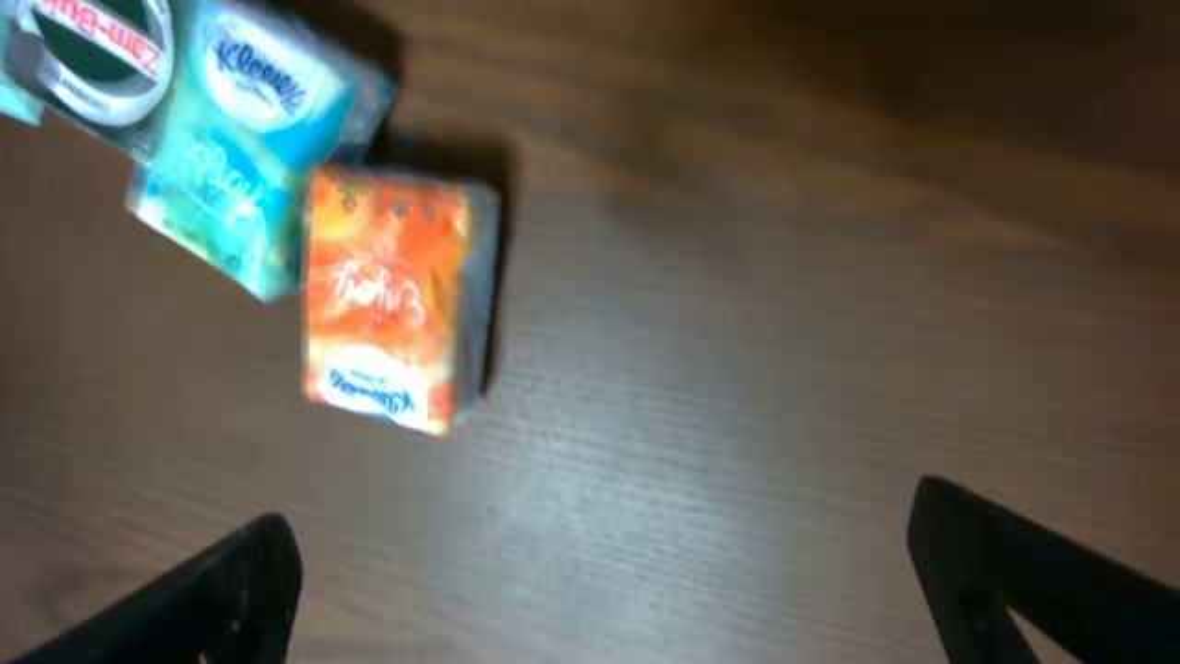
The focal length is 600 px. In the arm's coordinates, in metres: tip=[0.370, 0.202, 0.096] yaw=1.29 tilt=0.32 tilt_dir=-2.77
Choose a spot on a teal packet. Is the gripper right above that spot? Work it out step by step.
Teal packet: at (281, 102)
Going straight down, the gripper lands at: (649, 381)
Error right in the image ≈ -0.100 m
Error up in the image ≈ 0.085 m
Image right, in the arm's axes = (cos(yaw), sin(yaw)) = (cos(1.29), sin(1.29)) = (0.277, 0.961)
Image up, in the arm's axes = (-sin(yaw), cos(yaw)) = (-0.961, 0.277)
Move = error right × image right + error up × image up = -0.100 × (0.277, 0.961) + 0.085 × (-0.961, 0.277) = (-0.109, -0.073) m
Goal = tip + move = (0.370, 0.202) + (-0.109, -0.073) = (0.261, 0.129) m
Length of the move = √((-0.109)² + (-0.073)²) = 0.131 m
Lined up (within 0.02 m)? 0.131 ≥ 0.02, so no
